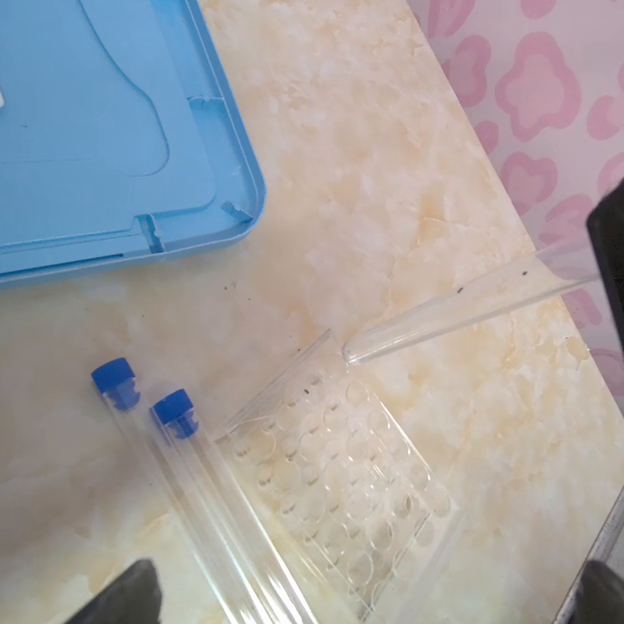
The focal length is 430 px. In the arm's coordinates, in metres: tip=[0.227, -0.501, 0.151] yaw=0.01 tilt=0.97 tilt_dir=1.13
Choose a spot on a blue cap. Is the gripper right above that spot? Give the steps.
Blue cap: pixel (114, 374)
Where the gripper would land: (202, 553)
Gap right in the image ~ -0.050 m
Gap up in the image ~ 0.073 m
Image right, in the arm's axes = (cos(yaw), sin(yaw)) = (cos(0.01), sin(0.01)) = (1.000, 0.010)
Image up, in the arm's axes = (-sin(yaw), cos(yaw)) = (-0.010, 1.000)
Move = gap right * image right + gap up * image up = -0.050 * (1.000, 0.010) + 0.073 * (-0.010, 1.000) = (-0.051, 0.072) m
New position = tip + move = (0.227, -0.501) + (-0.051, 0.072) = (0.176, -0.429) m
Distance to move = sqrt((-0.051)**2 + 0.072**2) = 0.088 m
Lined up (within 0.02 m)? 0.088 >= 0.02, so no
